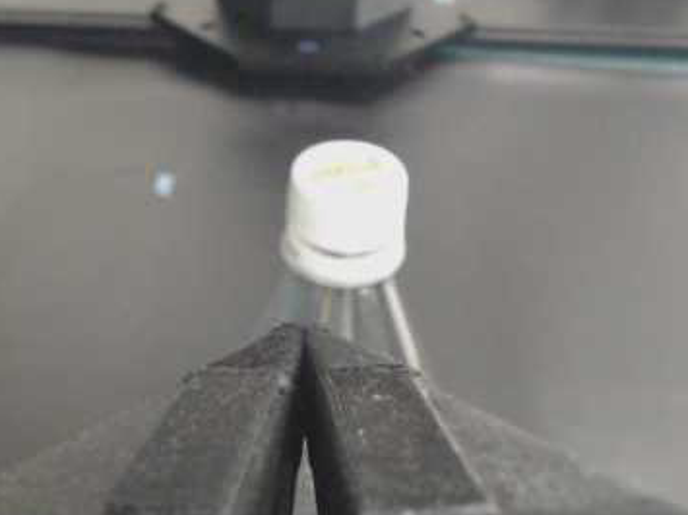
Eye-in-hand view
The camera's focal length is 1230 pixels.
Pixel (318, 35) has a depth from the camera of 69.6 cm.
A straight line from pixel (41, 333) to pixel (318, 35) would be 26.7 cm long.
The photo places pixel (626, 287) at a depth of 55.7 cm.
